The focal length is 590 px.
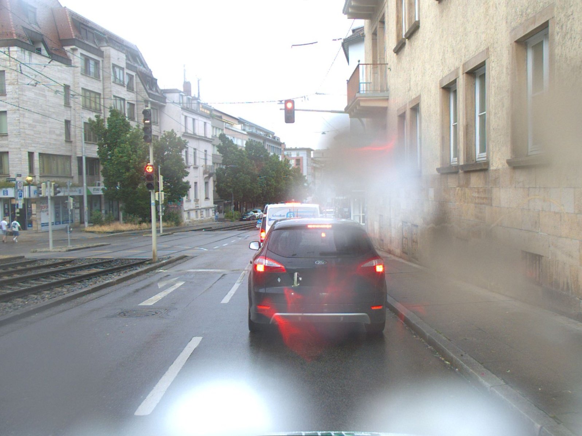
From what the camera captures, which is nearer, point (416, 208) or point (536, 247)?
point (536, 247)

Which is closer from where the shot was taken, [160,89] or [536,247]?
[536,247]

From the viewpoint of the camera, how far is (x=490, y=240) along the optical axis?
1056 centimetres

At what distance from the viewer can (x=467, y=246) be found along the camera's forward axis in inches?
476

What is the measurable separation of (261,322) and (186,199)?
226ft

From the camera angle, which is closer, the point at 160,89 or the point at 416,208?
the point at 416,208

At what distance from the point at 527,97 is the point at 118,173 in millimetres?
49070

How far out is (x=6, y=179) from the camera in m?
48.9

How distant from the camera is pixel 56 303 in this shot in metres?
10.2

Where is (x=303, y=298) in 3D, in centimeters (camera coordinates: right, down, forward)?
(15, 91, 692)

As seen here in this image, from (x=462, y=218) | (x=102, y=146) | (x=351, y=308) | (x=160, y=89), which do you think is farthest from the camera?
(x=160, y=89)

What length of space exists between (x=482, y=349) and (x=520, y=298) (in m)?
3.29

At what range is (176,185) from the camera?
219 feet

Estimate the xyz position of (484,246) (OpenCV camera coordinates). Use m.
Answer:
(3.61, 0.52, 10.90)

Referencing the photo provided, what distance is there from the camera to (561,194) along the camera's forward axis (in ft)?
25.4

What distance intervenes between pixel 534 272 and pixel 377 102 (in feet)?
40.8

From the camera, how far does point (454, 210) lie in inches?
502

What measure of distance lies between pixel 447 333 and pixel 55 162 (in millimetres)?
52818

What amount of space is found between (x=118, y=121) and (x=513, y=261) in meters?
50.7

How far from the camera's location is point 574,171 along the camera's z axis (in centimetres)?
738

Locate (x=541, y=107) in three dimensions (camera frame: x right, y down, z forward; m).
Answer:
(3.91, -1.64, 9.08)

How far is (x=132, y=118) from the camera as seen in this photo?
6800 centimetres

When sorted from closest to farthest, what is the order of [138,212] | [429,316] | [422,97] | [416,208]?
1. [429,316]
2. [422,97]
3. [416,208]
4. [138,212]
